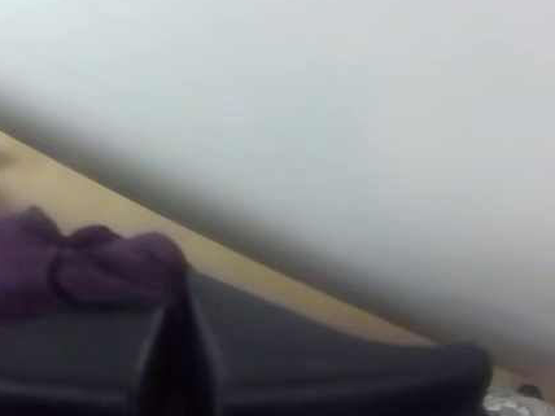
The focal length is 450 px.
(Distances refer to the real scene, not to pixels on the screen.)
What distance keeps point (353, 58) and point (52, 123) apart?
34.9 cm

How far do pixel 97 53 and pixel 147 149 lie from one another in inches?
4.57

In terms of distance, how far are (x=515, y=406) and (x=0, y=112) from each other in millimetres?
626

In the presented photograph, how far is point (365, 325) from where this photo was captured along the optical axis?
361mm

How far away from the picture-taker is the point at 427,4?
312mm

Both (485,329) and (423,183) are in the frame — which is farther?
(485,329)

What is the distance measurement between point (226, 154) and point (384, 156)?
6.15 inches

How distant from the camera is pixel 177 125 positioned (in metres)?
0.433

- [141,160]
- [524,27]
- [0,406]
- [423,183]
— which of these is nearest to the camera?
[0,406]

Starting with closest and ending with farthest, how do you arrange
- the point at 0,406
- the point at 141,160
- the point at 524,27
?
the point at 0,406
the point at 524,27
the point at 141,160

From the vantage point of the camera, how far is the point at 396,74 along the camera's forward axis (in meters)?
0.355

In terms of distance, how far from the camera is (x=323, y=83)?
37.4 cm

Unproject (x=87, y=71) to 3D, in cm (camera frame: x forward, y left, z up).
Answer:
(41.6, 19.4, 14.1)

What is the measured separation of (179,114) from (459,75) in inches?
10.50

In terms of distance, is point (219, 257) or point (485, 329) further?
point (485, 329)

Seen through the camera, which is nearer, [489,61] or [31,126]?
[489,61]

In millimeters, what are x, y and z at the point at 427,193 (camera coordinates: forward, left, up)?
(419, -147, 11)

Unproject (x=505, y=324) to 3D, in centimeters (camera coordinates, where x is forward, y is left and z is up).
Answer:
(50.7, -29.8, -15.2)

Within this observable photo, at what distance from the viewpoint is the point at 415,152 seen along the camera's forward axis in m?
0.396

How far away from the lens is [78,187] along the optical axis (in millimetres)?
340

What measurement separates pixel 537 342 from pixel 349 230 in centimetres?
33.5

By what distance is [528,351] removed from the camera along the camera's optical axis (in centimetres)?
53.1

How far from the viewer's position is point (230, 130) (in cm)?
42.4
